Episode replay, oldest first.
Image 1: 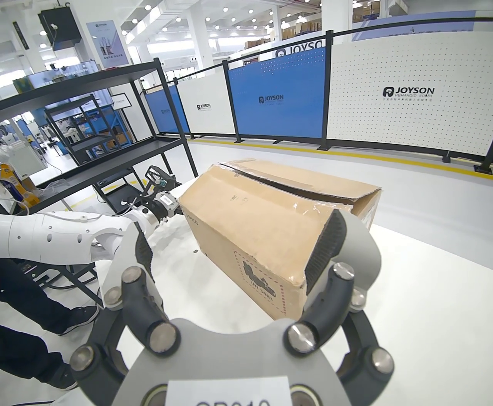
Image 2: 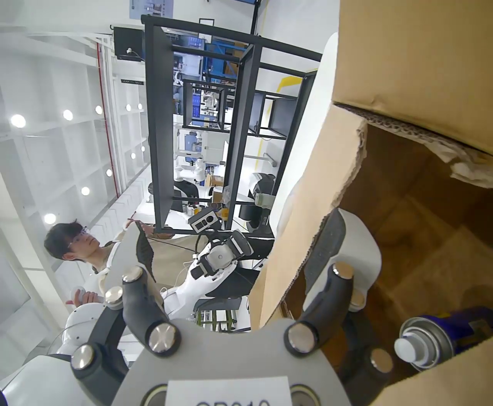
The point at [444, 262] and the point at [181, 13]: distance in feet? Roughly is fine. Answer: 13
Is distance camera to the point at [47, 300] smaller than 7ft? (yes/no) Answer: No
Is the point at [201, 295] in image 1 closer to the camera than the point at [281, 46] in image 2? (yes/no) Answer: Yes
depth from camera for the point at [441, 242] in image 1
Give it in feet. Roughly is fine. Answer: 3
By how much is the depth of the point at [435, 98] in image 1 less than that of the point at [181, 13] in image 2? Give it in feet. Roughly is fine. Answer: 4
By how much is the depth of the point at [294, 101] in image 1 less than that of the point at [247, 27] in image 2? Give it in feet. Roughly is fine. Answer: 2
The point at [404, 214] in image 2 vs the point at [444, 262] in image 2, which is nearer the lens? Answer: point at [444, 262] in image 2
